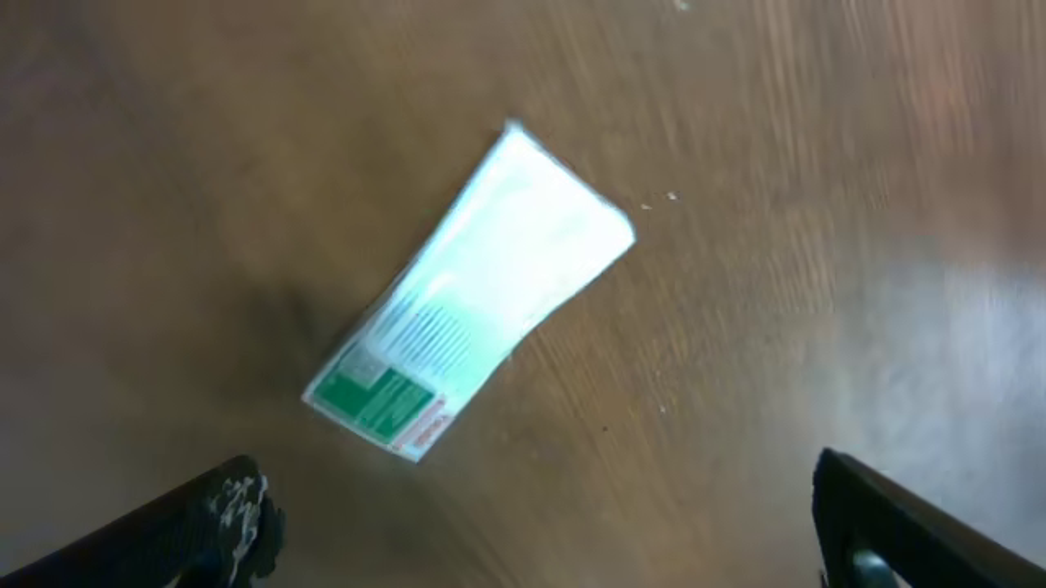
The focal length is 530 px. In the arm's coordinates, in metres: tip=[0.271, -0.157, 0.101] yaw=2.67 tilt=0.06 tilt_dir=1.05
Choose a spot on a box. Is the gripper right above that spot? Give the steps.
Box: at (469, 294)
Going straight down, the gripper lands at: (520, 281)
Gap right in the picture ~ -0.016 m
Gap up in the picture ~ -0.005 m
Picture right, in the arm's axes = (cos(yaw), sin(yaw)) = (cos(2.67), sin(2.67)) = (-0.891, 0.454)
Picture up, in the arm's axes = (-sin(yaw), cos(yaw)) = (-0.454, -0.891)
Move = gap right * picture right + gap up * picture up = -0.016 * (-0.891, 0.454) + (-0.005) * (-0.454, -0.891) = (0.017, -0.003) m
New position = tip + move = (0.271, -0.157) + (0.017, -0.003) = (0.288, -0.160) m
Distance to move = sqrt(0.017**2 + (-0.003)**2) = 0.017 m
Lined up (within 0.02 m)? 0.017 < 0.02, so yes
